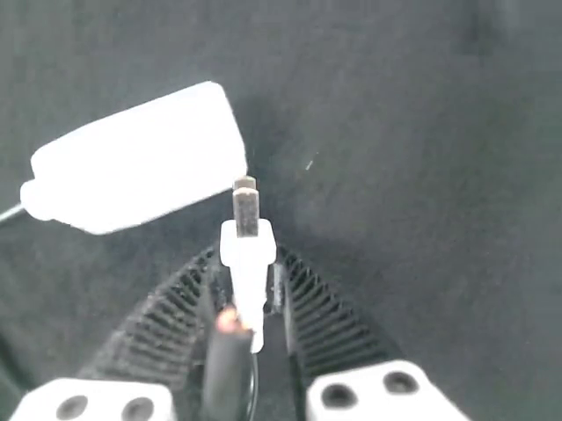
[request] How far does the camera sit from the white socket seen at x=133, y=161 in centimetres?
[reply] approx. 10.2 cm
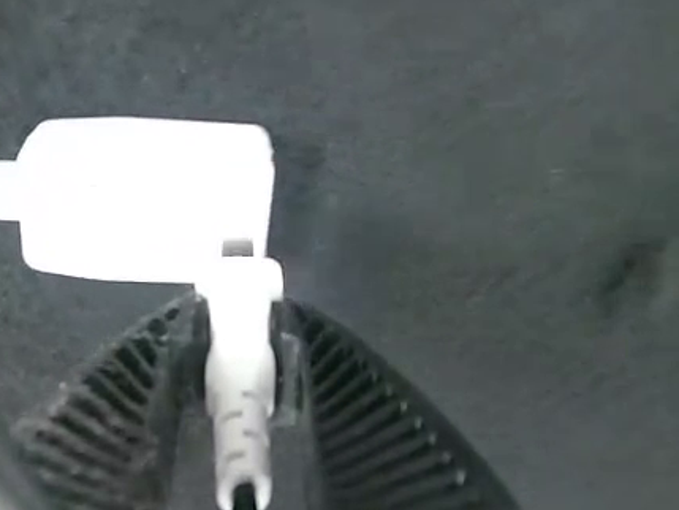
[request] How far does the camera sit from the white plug seen at x=239, y=357 in centimetres?
[reply] approx. 12.4 cm
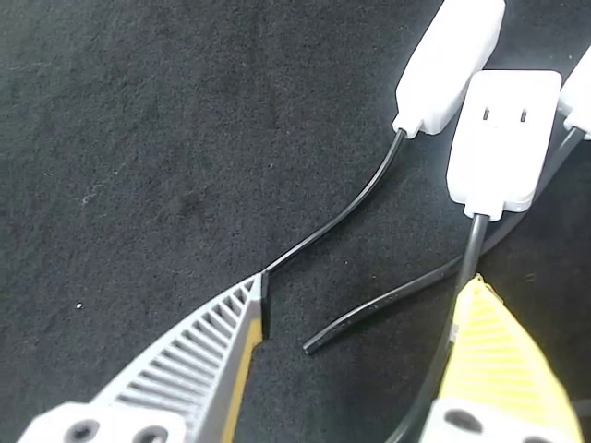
[request] How far does the camera sit from the slotted socket seen at x=503, y=138 in centimetres?
[reply] approx. 14.7 cm
